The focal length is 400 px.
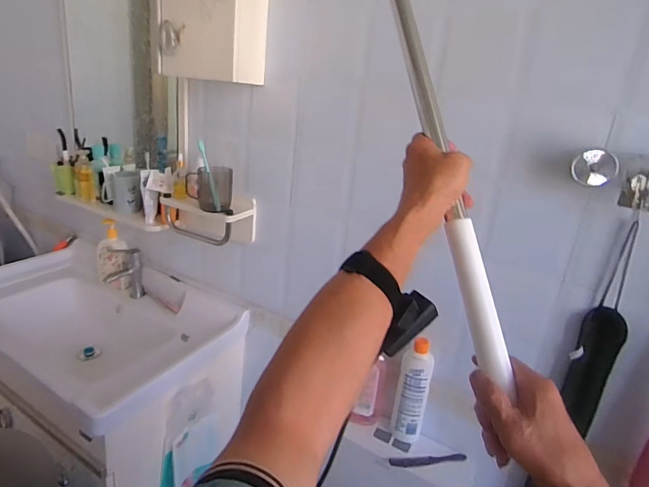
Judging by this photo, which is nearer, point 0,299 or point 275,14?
point 275,14

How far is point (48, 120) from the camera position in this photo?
1574 millimetres

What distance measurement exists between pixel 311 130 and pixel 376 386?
0.603 metres

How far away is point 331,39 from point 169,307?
34.23 inches

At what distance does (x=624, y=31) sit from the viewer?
0.608 metres

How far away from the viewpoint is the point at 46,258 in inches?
51.53

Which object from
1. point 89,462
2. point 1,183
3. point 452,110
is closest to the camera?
point 452,110

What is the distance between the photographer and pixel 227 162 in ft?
3.358

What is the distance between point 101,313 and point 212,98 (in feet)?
2.412

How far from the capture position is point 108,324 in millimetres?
1178

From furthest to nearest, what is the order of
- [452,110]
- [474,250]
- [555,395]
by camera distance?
[452,110], [474,250], [555,395]

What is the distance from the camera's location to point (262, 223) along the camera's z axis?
1.041m

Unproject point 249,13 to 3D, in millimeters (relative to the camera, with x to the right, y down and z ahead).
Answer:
(-163, -494, 828)

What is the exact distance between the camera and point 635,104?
0.630m

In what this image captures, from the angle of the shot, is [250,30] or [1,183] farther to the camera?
[1,183]

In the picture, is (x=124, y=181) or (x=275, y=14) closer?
(x=275, y=14)

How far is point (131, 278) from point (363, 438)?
2.730ft

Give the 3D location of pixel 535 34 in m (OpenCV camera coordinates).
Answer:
(0.364, -0.364, 0.686)

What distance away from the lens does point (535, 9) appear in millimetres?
676

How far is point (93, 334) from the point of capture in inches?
47.17

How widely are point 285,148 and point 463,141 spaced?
405mm

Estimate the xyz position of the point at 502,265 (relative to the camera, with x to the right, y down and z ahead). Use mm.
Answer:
(349, 40, 810)

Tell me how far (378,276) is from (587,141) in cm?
52.6
